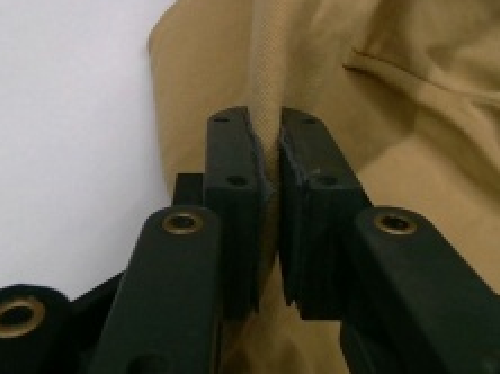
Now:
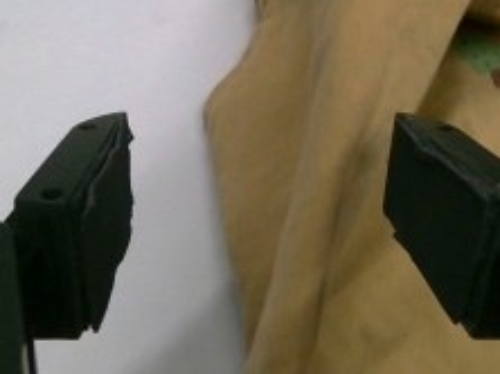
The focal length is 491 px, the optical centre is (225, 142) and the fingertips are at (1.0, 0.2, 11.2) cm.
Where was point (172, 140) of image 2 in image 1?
[110, 78]
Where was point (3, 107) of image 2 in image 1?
out of view
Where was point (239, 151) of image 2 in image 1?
[183, 71]
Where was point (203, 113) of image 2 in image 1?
[149, 38]
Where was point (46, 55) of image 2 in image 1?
out of view
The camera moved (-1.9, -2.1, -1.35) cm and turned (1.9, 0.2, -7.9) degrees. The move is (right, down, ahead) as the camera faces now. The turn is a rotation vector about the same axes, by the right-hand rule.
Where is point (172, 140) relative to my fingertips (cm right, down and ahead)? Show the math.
Match in image 1: (110, 78)
Lens distortion: small
Without the rotation = (110, 78) rotated by (-1.9, -0.2, 7.9) degrees = (117, 79)
Shift in y = 79 - 140 = -61 px
Pixels from centre = 79 - 142 = -63 px
Depth = (focal length × move down - pixels from centre × move ahead) / shift = (491 × (-2.1) - (-63) × (-1.35)) / (-61) = (-1031.1 - 85.05) / (-61) = -1116.15 / (-61) = 18.3 cm
Right of the camera = (x - centre x) × depth / focal length = (172 - 225) × 18.3 / 491 = -2.0 cm
Down from the camera = (y - centre y) × depth / focal length = (140 - 142) × 18.3 / 491 = -0.1 cm
Offset = (right, down, depth) - fingertips = (-2.0, -0.1, 18.3) - (1.0, 0.2, 11.2) = (-3.0, -0.3, 7.1) cm
Between the fingers? no
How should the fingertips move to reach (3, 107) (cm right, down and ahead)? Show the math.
Match in image 1: out of view, so can't triangulate
Depth ≈ 18.1 cm
Right of the camera = (x - centre x) × depth / focal length = (3 - 225) × 18.1 / 491 = -8.2 cm
Down from the camera = (y - centre y) × depth / focal length = (107 - 142) × 18.1 / 491 = -1.3 cm
Offset = (right, down, depth) - fingertips = (-8.2, -1.3, 18.1) - (1.0, 0.2, 11.2) = (-9.2, -1.5, 6.9) cm
Between the fingers? no
